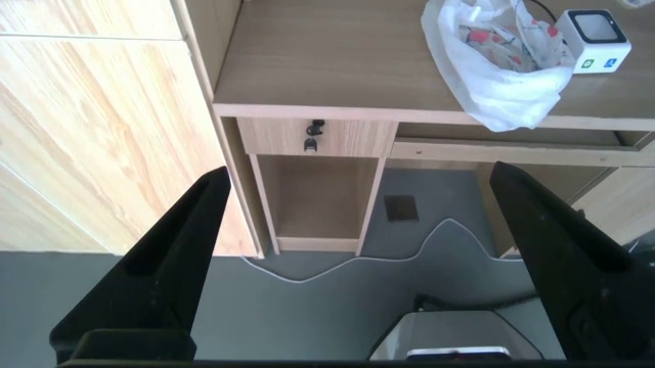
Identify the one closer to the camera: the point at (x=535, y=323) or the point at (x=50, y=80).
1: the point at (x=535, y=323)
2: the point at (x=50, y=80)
2
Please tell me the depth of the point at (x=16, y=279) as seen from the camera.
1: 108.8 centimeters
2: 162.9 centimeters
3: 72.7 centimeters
1
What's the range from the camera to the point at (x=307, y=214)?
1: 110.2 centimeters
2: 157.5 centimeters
1
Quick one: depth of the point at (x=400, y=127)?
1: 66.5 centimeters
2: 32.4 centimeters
1
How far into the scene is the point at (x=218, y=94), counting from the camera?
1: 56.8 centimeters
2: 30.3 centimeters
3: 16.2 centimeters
1
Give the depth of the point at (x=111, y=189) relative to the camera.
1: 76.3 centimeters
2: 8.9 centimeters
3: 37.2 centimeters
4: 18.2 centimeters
1
